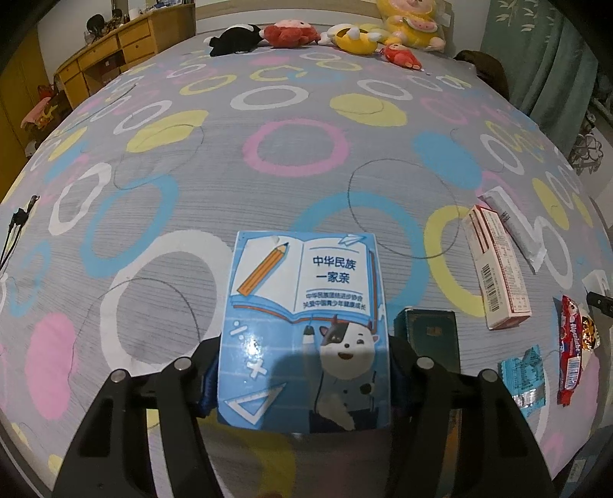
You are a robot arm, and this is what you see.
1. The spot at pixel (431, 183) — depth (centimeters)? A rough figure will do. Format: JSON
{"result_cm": 19}
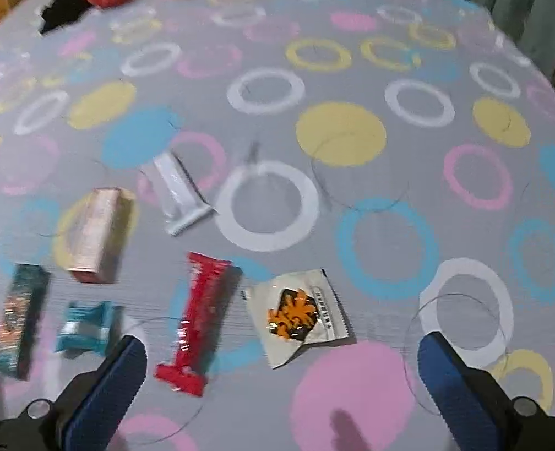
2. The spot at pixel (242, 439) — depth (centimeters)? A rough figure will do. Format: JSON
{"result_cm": 22}
